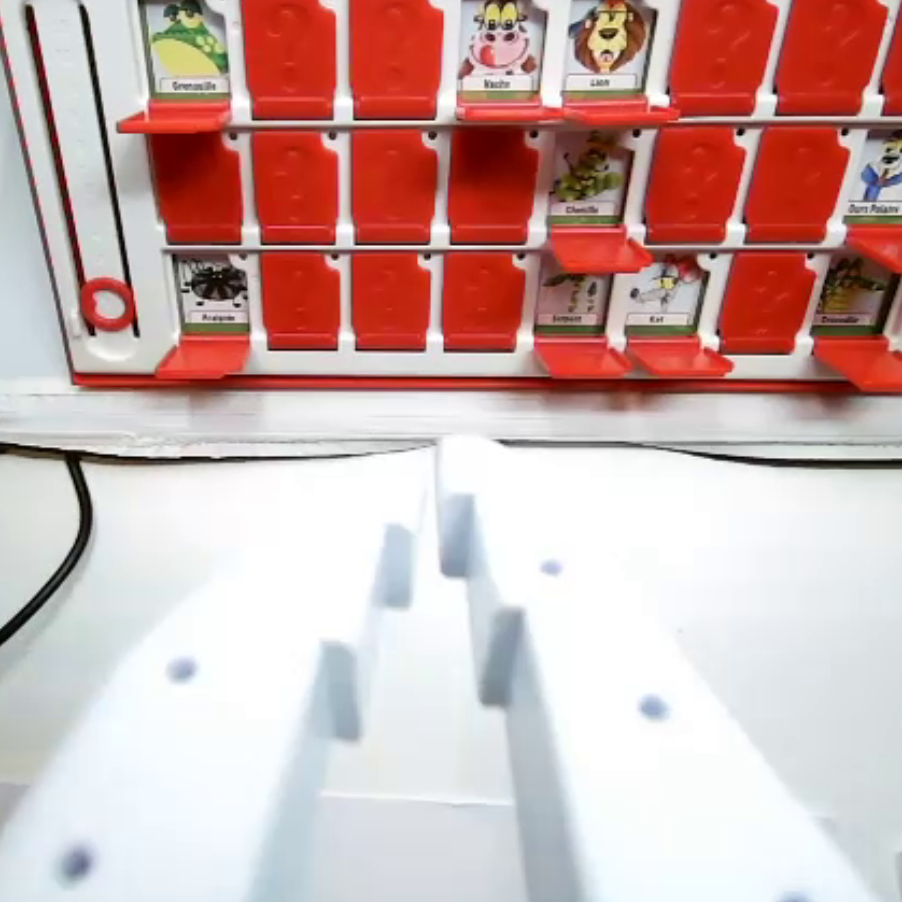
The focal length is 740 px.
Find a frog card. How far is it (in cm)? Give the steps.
Location: (184, 33)
Edge pixels: (145, 49), (224, 43)
Size in pixels = √((224 - 145)² + (49 - 43)²) = 79 px
Real size ≈ 2.5 cm
Depth = focal length · real size / size in pixels = 740 · 2.5 / 79 = 23.4 cm
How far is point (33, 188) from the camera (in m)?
0.246
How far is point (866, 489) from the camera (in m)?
0.278
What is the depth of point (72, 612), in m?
0.271
